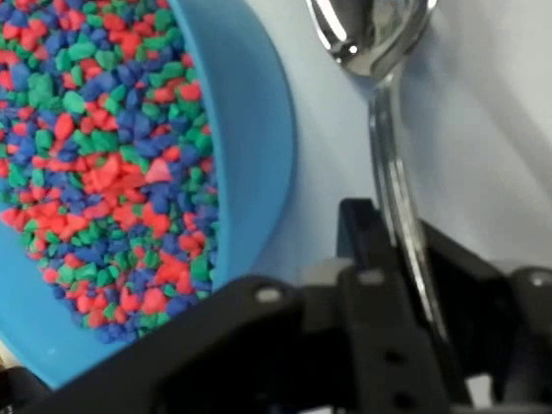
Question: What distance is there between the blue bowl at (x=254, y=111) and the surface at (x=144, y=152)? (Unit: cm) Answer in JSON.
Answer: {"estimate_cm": 5.4}

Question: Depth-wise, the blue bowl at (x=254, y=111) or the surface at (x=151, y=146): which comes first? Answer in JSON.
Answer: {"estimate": "blue bowl at (x=254, y=111)"}

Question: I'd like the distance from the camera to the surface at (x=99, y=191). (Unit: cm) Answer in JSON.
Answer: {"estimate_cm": 26.1}

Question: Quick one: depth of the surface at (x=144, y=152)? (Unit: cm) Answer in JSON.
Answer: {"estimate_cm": 23.7}

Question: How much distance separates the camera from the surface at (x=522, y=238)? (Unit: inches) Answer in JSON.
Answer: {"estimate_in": 7.9}

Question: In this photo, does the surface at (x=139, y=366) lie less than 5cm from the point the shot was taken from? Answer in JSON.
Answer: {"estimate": false}

